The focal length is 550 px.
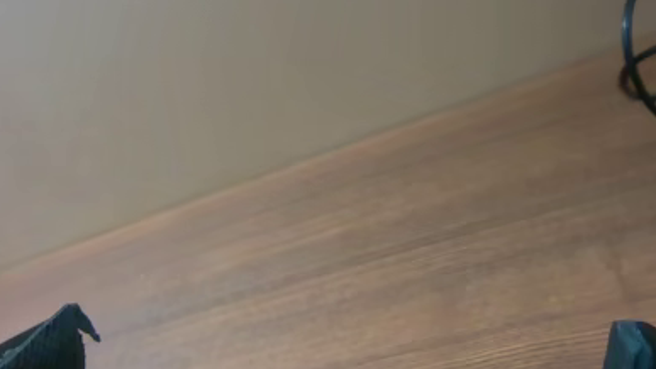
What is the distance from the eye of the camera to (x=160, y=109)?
0.65 meters

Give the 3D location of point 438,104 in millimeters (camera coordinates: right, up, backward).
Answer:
(126, 91, -615)

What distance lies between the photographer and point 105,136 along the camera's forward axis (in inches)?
26.66

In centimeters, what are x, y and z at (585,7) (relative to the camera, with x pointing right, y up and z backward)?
(26.7, 18.3, -54.4)

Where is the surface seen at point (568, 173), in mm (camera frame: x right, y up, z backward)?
(187, 8, -418)

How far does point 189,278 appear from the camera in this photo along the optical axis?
1.787 feet

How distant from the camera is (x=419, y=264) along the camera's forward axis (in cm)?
40.8

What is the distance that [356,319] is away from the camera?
1.279 ft

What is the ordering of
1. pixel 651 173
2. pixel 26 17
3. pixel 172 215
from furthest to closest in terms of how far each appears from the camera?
pixel 172 215
pixel 26 17
pixel 651 173

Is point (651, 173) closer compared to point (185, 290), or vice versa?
point (651, 173)

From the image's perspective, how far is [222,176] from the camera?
691 mm

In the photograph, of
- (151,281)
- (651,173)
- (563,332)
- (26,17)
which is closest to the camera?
(563,332)

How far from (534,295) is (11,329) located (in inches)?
21.98

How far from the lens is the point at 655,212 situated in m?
0.35

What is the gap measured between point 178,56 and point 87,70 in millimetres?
112

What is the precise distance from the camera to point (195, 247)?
0.59 m

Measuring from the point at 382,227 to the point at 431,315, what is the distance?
0.397ft

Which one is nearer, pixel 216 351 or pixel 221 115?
pixel 216 351

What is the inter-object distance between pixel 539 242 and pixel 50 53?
561mm

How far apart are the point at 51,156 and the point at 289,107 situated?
0.31 metres

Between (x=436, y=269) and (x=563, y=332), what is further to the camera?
(x=436, y=269)

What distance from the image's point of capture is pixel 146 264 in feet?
2.00

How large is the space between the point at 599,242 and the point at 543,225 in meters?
0.04
